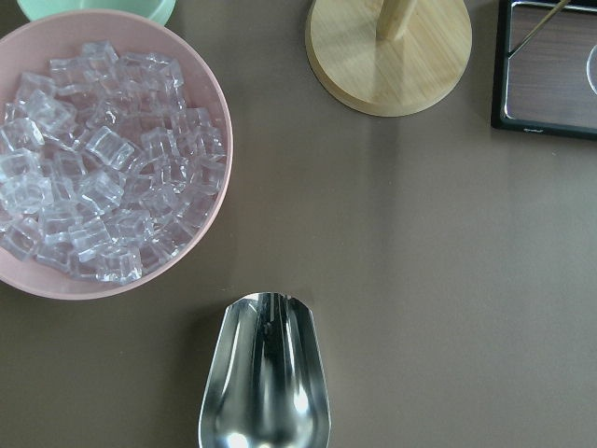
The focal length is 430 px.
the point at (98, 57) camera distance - 32.2cm.
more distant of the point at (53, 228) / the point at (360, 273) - The point at (360, 273).
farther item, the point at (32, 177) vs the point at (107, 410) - The point at (107, 410).
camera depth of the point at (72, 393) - 36.1cm.
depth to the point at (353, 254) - 37.4cm.
